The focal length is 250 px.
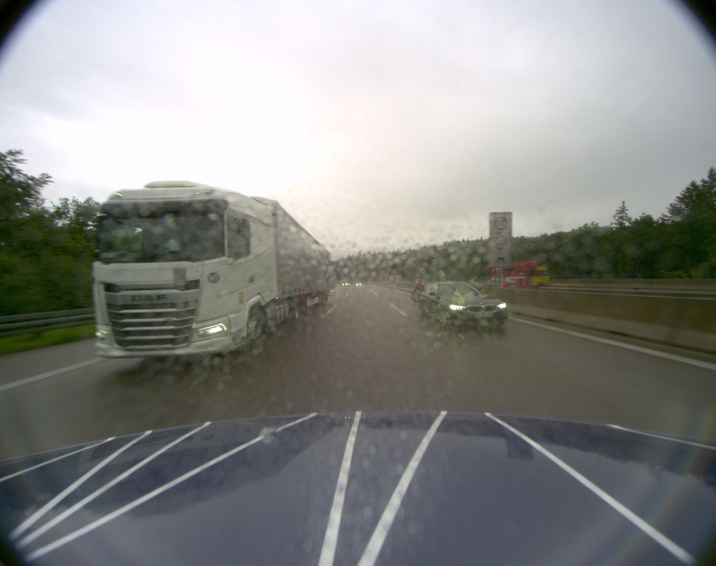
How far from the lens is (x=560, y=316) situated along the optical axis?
827cm

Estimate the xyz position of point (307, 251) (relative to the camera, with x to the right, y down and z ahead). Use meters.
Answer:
(-2.41, -1.58, 11.56)

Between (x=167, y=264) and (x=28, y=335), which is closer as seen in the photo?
(x=167, y=264)

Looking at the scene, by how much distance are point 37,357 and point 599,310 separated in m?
15.0

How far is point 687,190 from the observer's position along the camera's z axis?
49.0 metres

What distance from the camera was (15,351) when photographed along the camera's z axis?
21.7 feet

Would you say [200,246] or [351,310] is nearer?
[200,246]

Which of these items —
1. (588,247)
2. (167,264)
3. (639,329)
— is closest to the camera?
(167,264)

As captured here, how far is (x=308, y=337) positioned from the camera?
7769 mm

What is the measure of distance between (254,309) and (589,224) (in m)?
79.5

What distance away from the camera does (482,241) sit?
13.5 metres

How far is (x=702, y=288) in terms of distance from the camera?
17780mm

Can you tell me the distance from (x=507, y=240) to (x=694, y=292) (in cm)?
1725

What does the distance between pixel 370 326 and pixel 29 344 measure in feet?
33.4

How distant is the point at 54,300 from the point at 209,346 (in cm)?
1409

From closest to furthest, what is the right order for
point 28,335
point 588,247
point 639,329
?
1. point 639,329
2. point 28,335
3. point 588,247

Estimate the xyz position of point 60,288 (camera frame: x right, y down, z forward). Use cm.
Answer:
(-1429, 12, 1201)

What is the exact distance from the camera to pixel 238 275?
17.0 feet

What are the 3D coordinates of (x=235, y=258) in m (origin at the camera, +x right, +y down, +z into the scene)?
(-2.71, -0.60, 5.49)

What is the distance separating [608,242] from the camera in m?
51.4

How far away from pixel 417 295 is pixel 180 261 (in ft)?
30.0

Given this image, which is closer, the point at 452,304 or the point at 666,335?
the point at 666,335

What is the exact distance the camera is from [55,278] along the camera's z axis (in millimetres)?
11778
